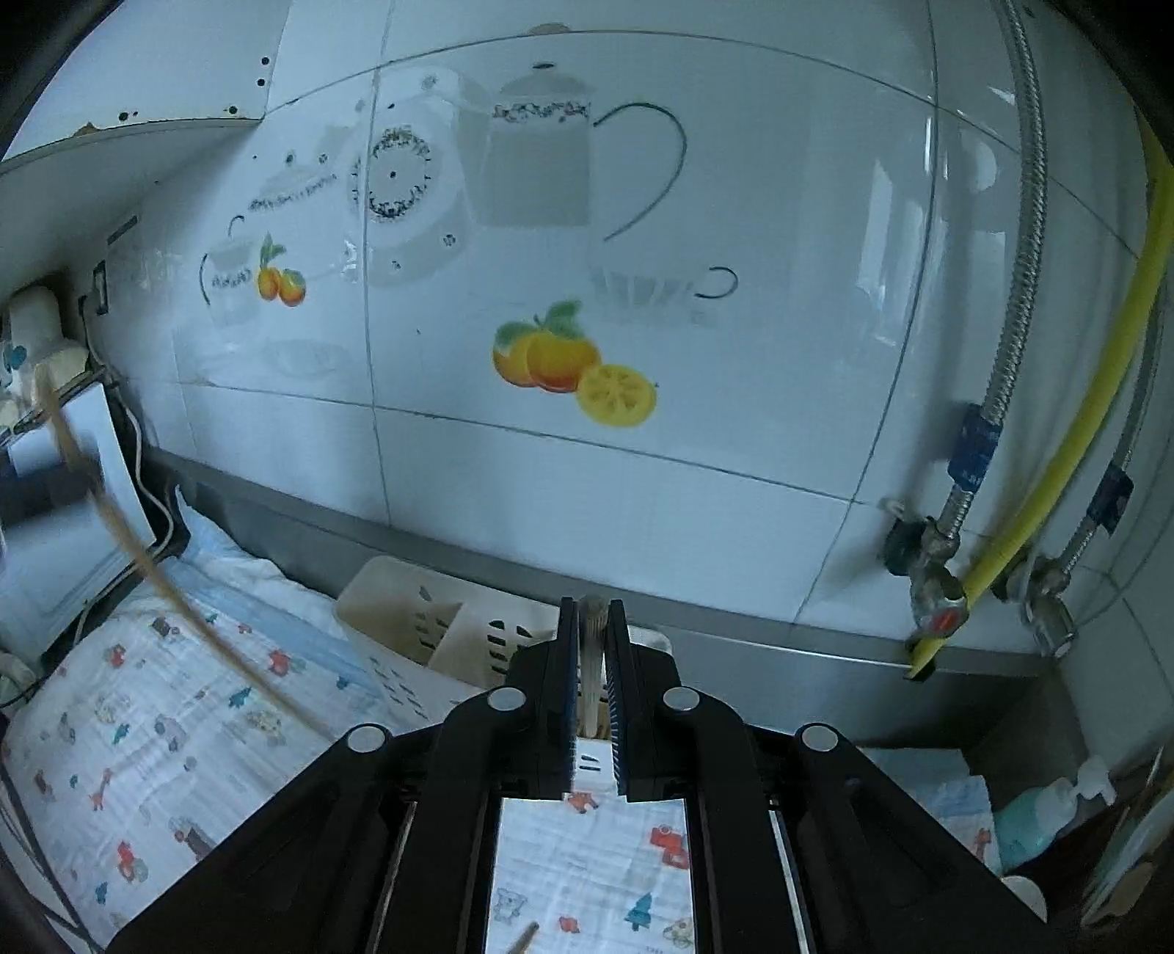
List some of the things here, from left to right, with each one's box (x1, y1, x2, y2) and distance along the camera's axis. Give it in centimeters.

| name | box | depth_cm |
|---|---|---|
| white plastic basket | [335, 556, 671, 727] | 29.5 |
| metal valve | [911, 563, 969, 638] | 18.4 |

